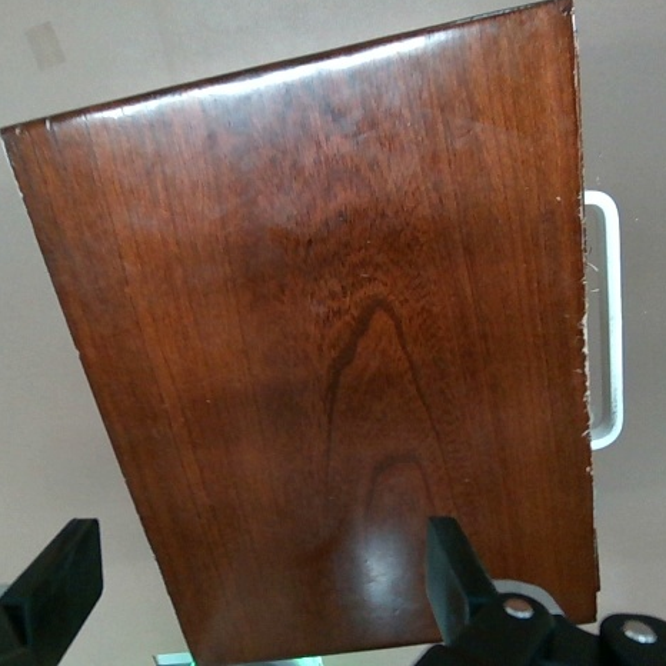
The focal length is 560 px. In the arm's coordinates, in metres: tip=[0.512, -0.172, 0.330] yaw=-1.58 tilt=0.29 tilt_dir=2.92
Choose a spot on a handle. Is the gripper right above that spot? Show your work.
Handle: pixel (609, 325)
Where the gripper would land: (294, 361)
Gap right in the image ≈ 0.262 m
Gap up in the image ≈ -0.060 m, after correcting for the viewing angle (in raw pixels, the point is above the landing spot)
Image right, in the arm's axes = (cos(yaw), sin(yaw)) = (cos(-1.58), sin(-1.58)) = (-0.009, -1.000)
Image up, in the arm's axes = (-sin(yaw), cos(yaw)) = (1.000, -0.009)
Move = gap right × image right + gap up × image up = 0.262 × (-0.009, -1.000) + (-0.060) × (1.000, -0.009) = (-0.062, -0.261) m
Goal = tip + move = (0.512, -0.172) + (-0.062, -0.261) = (0.450, -0.433) m
Length of the move = √((-0.062)² + (-0.261)²) = 0.268 m
Lined up (within 0.02 m)? 0.268 ≥ 0.02, so no
